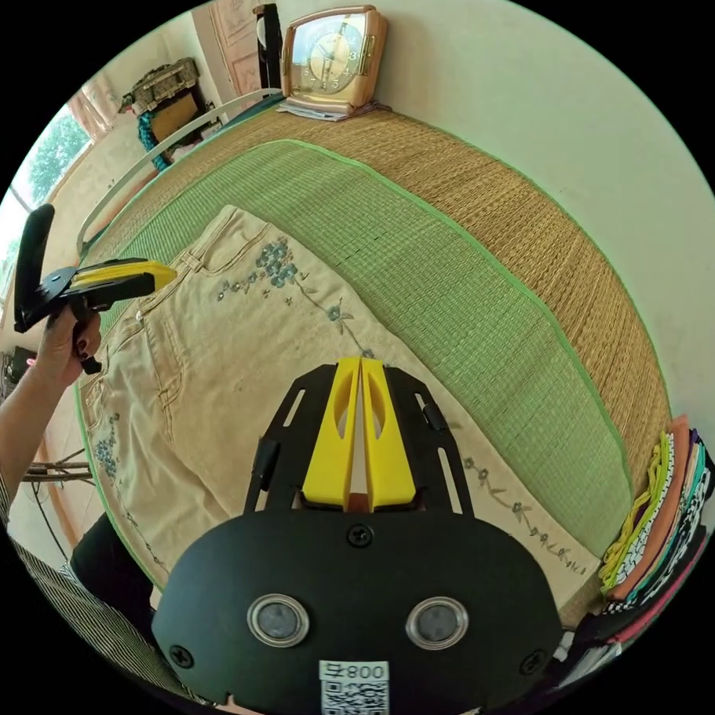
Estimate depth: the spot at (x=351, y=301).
18.1 centimeters.
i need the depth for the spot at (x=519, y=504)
13.5 centimeters.
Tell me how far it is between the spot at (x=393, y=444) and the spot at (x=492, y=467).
13.4 centimeters.
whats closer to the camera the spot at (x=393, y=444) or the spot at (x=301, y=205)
The spot at (x=393, y=444).
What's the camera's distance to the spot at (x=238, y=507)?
14.0 centimeters.
